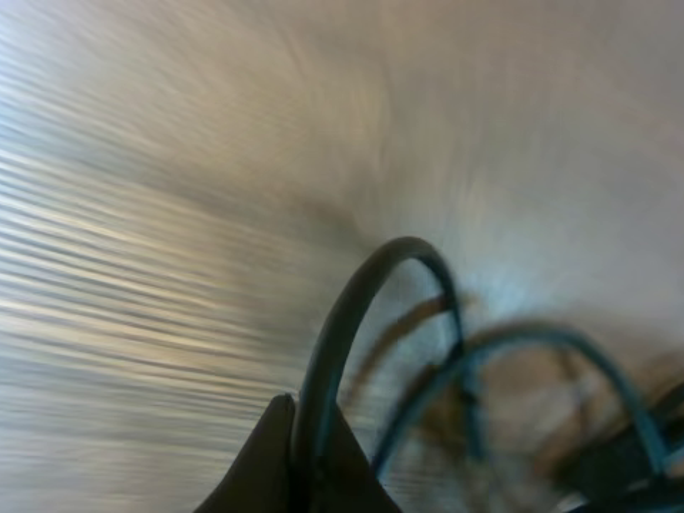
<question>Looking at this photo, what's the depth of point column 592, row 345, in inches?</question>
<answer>7.3 in</answer>
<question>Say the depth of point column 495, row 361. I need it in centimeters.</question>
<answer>16.4 cm</answer>
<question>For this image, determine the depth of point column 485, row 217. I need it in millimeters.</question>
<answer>156 mm</answer>
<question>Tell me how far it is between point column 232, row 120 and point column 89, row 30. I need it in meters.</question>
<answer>0.038 m</answer>
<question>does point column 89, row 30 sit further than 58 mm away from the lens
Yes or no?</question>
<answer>yes</answer>
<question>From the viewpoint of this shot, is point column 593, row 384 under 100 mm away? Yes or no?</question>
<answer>no</answer>
